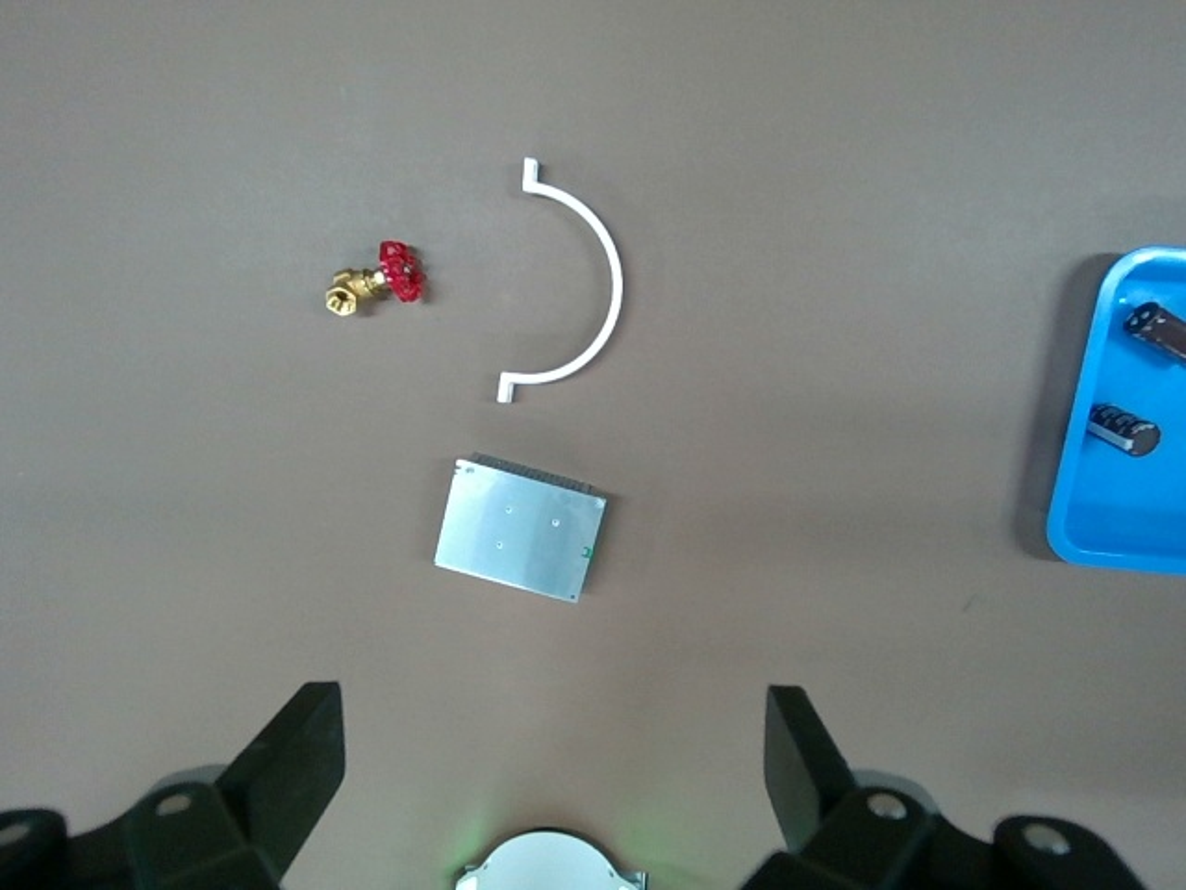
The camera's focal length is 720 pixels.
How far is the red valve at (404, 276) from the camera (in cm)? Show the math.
Real span ≈ 4.9 cm
Edge pixels: (389, 241), (415, 299)
Apparent span = √((415 - 389)² + (299 - 241)²) = 64 px
Distance from the camera = focal length × real span / apparent span = 720 × 4.9 / 64 = 55.1 cm
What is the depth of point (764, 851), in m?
0.710
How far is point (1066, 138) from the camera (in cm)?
56.8
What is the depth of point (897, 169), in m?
0.578
